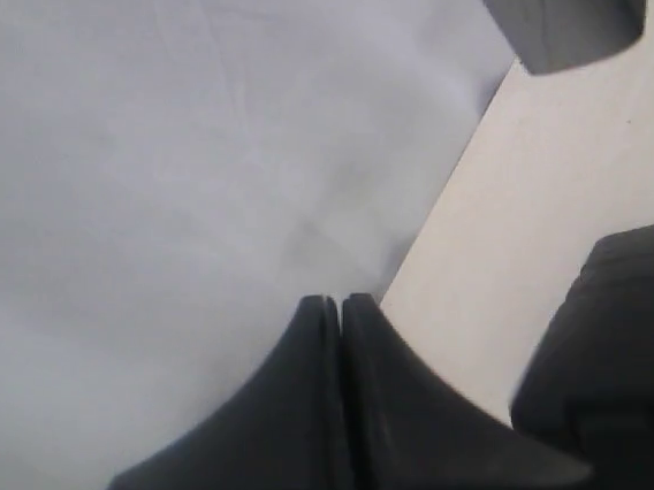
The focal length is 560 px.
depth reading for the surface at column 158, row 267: 42.7 cm
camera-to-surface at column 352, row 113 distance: 50.6 cm
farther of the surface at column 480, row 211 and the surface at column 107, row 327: the surface at column 480, row 211
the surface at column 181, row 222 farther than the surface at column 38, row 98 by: 6.6 cm
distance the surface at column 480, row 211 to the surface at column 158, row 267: 28.7 cm
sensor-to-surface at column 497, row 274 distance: 46.8 cm
